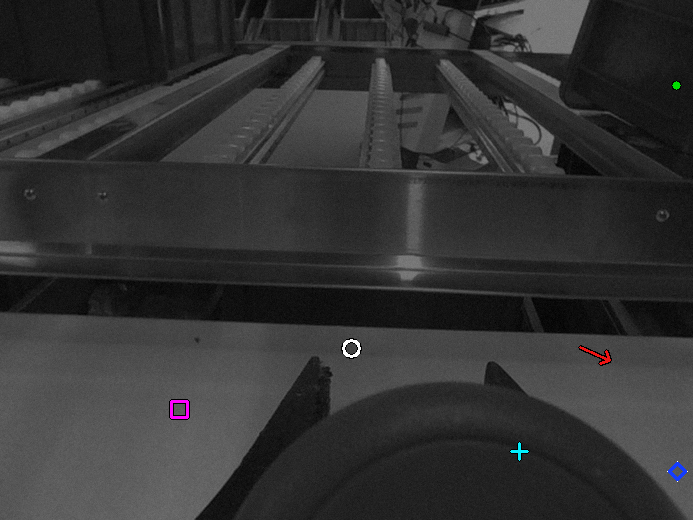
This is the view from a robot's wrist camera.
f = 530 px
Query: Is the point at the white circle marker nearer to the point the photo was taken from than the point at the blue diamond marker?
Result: nope
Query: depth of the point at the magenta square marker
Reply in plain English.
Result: It's 41.4 centimetres away.
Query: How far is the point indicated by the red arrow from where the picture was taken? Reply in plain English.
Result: Maybe 45.9 centimetres.
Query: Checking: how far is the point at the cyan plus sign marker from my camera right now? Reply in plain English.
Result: I'd say 6.9 centimetres.
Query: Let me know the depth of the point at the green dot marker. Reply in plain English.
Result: That's 42.2 centimetres.
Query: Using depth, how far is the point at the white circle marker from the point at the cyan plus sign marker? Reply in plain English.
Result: Looks like 40.0 centimetres.
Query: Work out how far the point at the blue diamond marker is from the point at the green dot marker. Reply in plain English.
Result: Straight line: 29.7 centimetres.
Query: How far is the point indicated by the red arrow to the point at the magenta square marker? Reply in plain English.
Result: Straight line: 36.2 centimetres.
